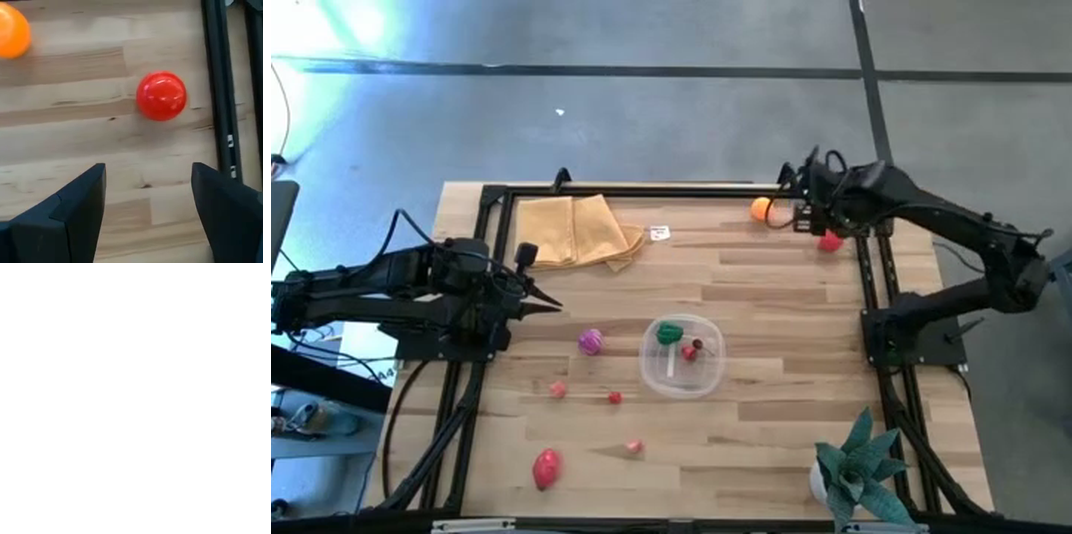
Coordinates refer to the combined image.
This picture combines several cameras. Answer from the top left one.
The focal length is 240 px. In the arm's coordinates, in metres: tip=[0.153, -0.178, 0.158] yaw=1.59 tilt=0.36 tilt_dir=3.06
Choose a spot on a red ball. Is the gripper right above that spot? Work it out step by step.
Red ball: pixel (161, 95)
Spot straight below the gripper: (131, 148)
Gap right in the image ≈ 0.028 m
Gap up in the image ≈ 0.056 m
Image right, in the arm's axes = (cos(yaw), sin(yaw)) = (cos(1.59), sin(1.59)) = (-0.019, 1.000)
Image up, in the arm's axes = (-sin(yaw), cos(yaw)) = (-1.000, -0.019)
Move = gap right × image right + gap up × image up = 0.028 × (-0.019, 1.000) + 0.056 × (-1.000, -0.019) = (-0.057, 0.027) m
New position = tip + move = (0.153, -0.178) + (-0.057, 0.027) = (0.096, -0.151) m
Distance to move = √((-0.057)² + 0.027²) = 0.063 m
Lined up (within 0.02 m)? 0.063 ≥ 0.02, so no
